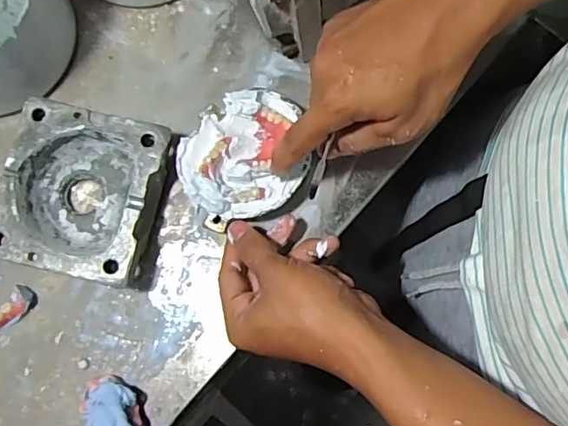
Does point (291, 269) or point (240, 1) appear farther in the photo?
point (240, 1)

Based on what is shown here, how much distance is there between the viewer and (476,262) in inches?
14.91

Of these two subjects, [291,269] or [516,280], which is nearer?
[516,280]

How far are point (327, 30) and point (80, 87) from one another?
23.4 centimetres

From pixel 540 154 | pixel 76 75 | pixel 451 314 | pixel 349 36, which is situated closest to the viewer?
pixel 540 154

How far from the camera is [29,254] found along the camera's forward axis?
0.395 m

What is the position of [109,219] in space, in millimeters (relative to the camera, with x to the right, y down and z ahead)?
(-141, 6, 429)

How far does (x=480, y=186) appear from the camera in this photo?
39.8 centimetres

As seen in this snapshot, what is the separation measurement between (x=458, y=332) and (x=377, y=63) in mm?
221

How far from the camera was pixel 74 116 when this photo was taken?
411mm

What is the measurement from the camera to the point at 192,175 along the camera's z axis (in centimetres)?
41.0

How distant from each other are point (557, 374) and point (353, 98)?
0.621 feet

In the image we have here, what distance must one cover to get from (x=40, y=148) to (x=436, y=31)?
302 millimetres

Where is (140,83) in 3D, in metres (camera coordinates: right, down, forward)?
(-0.124, -0.113, 0.459)

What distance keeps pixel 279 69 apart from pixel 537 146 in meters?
0.236

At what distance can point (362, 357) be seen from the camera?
12.67 inches

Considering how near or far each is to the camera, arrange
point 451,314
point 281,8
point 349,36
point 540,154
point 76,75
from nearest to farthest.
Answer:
point 540,154 < point 349,36 < point 281,8 < point 451,314 < point 76,75

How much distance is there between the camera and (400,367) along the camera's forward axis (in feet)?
1.030

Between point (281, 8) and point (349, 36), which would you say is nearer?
point (349, 36)

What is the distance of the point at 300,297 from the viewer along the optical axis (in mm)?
340

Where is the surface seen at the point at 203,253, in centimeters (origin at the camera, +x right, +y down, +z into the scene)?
(-6.5, 3.3, 42.6)

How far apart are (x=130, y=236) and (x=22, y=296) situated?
10.5 cm

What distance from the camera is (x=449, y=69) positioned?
0.306m
